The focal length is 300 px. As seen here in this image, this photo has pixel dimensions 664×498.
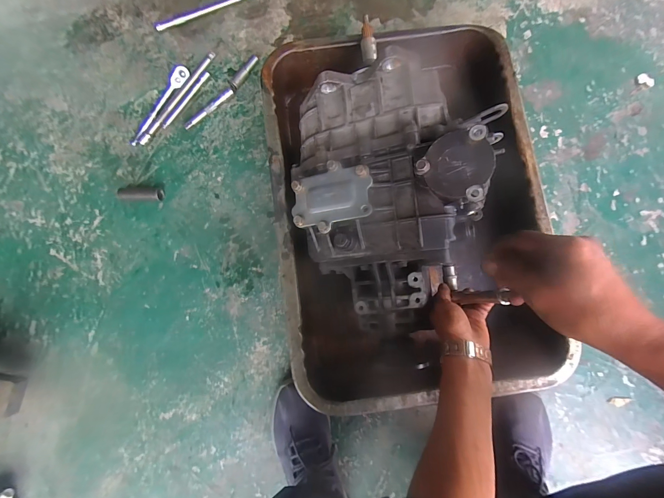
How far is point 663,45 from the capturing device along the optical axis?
0.631 meters

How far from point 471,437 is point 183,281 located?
0.528m

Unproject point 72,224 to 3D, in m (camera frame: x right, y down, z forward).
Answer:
(-0.517, -0.048, 0.598)

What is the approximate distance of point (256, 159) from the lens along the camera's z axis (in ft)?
2.018

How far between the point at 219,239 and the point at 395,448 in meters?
0.511

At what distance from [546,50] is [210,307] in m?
0.872

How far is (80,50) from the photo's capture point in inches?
25.40

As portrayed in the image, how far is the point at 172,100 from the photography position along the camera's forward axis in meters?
0.620

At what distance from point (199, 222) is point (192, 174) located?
102mm

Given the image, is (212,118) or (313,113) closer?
(313,113)

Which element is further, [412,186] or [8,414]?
[8,414]

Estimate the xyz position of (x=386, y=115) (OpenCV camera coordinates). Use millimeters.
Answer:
(78, -191, 429)

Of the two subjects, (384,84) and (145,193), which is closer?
(384,84)

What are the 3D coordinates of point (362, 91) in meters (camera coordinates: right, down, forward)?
(0.045, -0.235, 0.450)

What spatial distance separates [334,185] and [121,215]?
464 mm

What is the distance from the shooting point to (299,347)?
0.467 metres

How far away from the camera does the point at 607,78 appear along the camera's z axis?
24.63 inches

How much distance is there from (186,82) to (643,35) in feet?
3.185

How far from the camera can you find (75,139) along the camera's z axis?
620mm

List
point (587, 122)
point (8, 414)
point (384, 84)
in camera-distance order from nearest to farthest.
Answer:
point (384, 84)
point (8, 414)
point (587, 122)

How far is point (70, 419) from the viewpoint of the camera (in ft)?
1.828

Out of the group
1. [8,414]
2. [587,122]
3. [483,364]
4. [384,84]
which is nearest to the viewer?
[483,364]

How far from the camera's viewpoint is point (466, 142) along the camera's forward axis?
340mm
